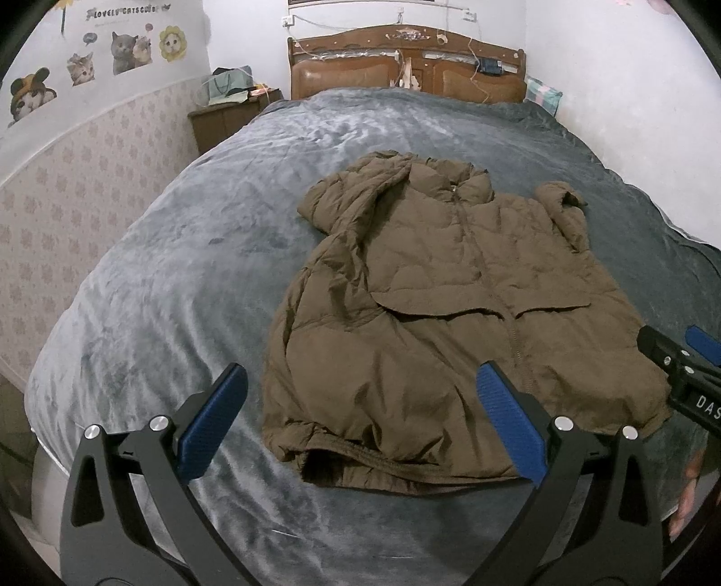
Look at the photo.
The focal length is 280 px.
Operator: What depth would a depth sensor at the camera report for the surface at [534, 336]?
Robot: Seen from the camera, the surface at [534, 336] lies at a depth of 260 mm.
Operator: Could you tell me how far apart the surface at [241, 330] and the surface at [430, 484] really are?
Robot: The actual distance between the surface at [241, 330] and the surface at [430, 484] is close to 267 mm.
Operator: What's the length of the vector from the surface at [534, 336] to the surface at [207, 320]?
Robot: Between the surface at [534, 336] and the surface at [207, 320], the distance is 392 mm.
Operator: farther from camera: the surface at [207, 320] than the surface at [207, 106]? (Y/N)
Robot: N
